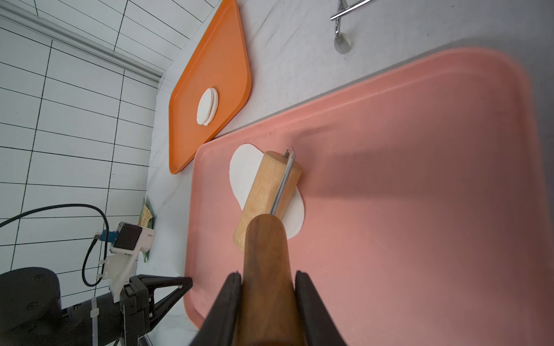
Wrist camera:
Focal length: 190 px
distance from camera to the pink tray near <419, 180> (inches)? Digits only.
5.0
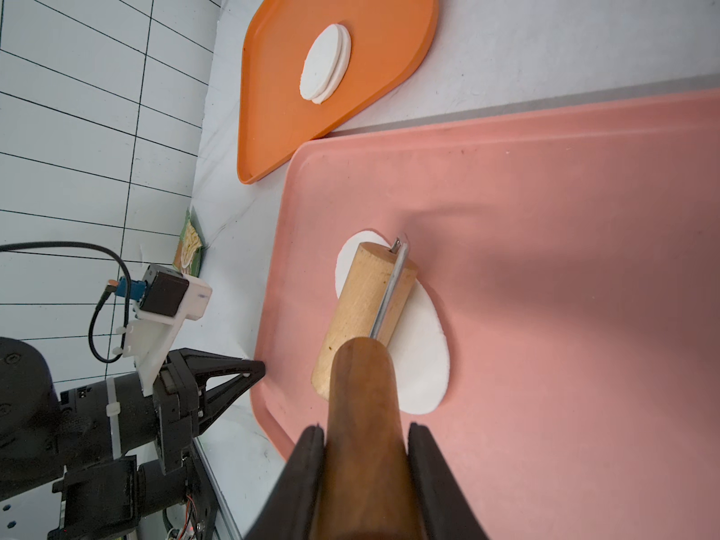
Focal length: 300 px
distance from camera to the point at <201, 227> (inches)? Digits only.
21.2
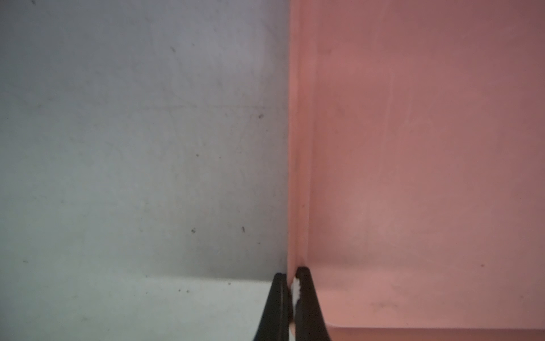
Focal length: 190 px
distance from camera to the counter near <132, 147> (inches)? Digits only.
3.1
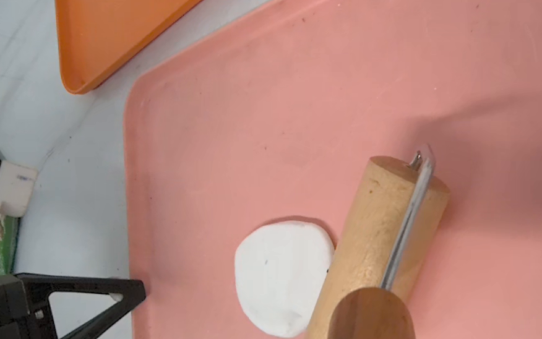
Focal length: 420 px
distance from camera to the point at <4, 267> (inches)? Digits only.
23.0
